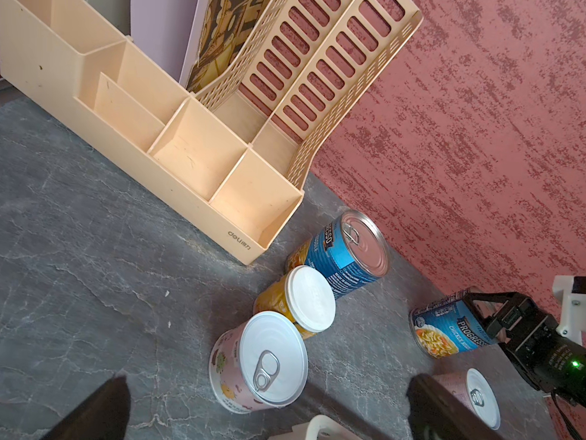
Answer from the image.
the dark tomato can seen at (x=347, y=251) vs the blue can seen at (x=448, y=328) nearer = the dark tomato can
larger camera distance the beige slotted plastic file holder seen at (x=215, y=158) or the small pink can seen at (x=258, y=363) = the beige slotted plastic file holder
